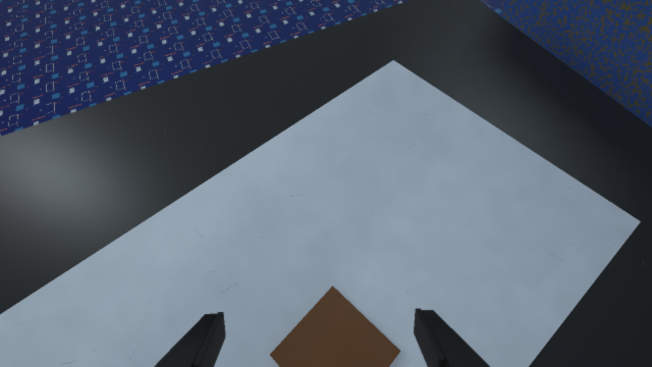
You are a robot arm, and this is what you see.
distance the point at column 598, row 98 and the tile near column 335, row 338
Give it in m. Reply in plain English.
Approximately 0.366 metres.
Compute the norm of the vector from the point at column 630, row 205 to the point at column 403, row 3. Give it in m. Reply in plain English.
My estimate is 0.356 metres.
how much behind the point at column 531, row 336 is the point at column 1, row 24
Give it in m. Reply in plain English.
That's about 1.575 metres.
